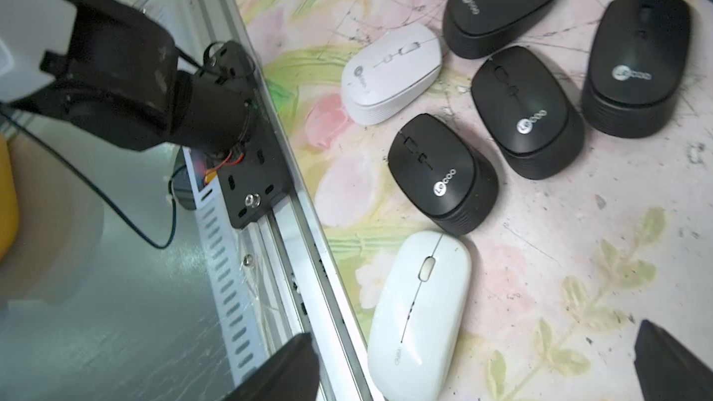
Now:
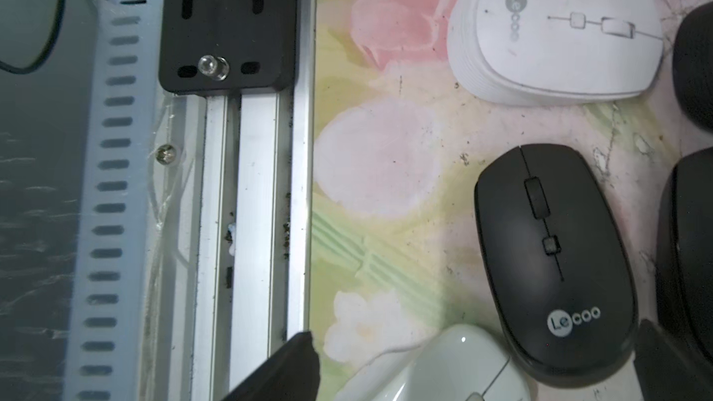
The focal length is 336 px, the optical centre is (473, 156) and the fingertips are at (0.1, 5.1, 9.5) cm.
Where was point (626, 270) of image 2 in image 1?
[463, 145]
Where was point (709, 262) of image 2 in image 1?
[493, 112]
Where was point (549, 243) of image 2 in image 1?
[421, 158]
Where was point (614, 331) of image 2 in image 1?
[466, 174]
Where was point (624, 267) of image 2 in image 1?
[461, 144]
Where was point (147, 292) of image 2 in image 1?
[263, 334]
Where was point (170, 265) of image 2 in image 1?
[269, 315]
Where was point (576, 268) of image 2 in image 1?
[436, 159]
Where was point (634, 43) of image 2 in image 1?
[422, 48]
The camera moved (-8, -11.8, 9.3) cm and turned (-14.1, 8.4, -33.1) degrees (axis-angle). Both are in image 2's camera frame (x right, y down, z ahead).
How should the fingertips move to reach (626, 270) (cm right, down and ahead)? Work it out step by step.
In image 1: (463, 145)
Lens distortion: small
Without the rotation = (463, 145) rotated by (14.1, -8.4, 33.1) degrees = (447, 45)
Shift in y = 45 - 270 = -225 px
Pixels from centre = 45 - 156 = -111 px
Depth = (focal length * move down - pixels from centre * move ahead) / shift = (336 * (-11.8) - (-111) * 9.3) / (-225) = (-3964.8 - (-1032.3)) / (-225) = -2932.5 / (-225) = 13.0 cm
Right of the camera: about 5.9 cm
Down from the camera: about 4.1 cm
Offset = (right, down, depth) - fingertips = (5.9, 4.1, 13.0) - (0.1, 5.1, 9.5) = (5.8, -1.0, 3.5) cm
Would the fingertips close on that exact spot? no
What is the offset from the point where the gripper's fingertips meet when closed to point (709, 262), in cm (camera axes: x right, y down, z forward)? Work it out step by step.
In image 1: (493, 112)
Lens distortion: small
Without the rotation = (493, 112) rotated by (14.1, -8.4, 33.1) degrees = (492, 34)
Shift in y = 34 - 262 = -228 px
Pixels from centre = 34 - 156 = -122 px
Depth = (focal length * move down - pixels from centre * move ahead) / shift = (336 * (-11.8) - (-122) * 9.3) / (-228) = (-3964.8 - (-1134.6)) / (-228) = -2830.2 / (-228) = 12.4 cm
Right of the camera: about 8.7 cm
Down from the camera: about 3.6 cm
Offset = (right, down, depth) - fingertips = (8.7, 3.6, 12.4) - (0.1, 5.1, 9.5) = (8.6, -1.5, 2.9) cm
Would the fingertips close on that exact spot? no
